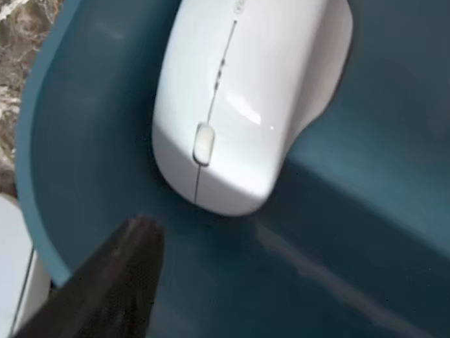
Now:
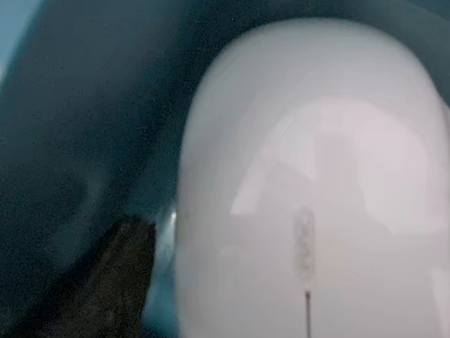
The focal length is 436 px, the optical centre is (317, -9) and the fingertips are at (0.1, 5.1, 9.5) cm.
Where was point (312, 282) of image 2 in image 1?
[239, 16]
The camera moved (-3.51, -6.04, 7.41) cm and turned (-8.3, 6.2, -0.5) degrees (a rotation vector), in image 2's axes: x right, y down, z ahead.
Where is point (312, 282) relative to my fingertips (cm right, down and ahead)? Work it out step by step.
In image 1: (239, 16)
Lens distortion: small
With the camera's turn undone = (239, 16) rotated by (8.3, -6.2, 0.5) degrees = (189, -48)
Parallax in y = -48 - 282 = -330 px
Pixels from centre = -48 - (-9) = -39 px
Depth = (focal length * move down - pixels from centre * move ahead) / parallax = (436 * (-6.04) - (-39) * 7.41) / (-330) = (-2633.44 - (-288.99)) / (-330) = -2344.45 / (-330) = 7.1 cm
Right of the camera ≈ -0.1 cm
Down from the camera ≈ 4.4 cm
From the fingertips = (right, down, depth) - fingertips = (-0.1, 4.4, 7.1) - (0.1, 5.1, 9.5) = (-0.2, -0.7, -2.4) cm
If I closed now, would that point be between the fingertips? maybe
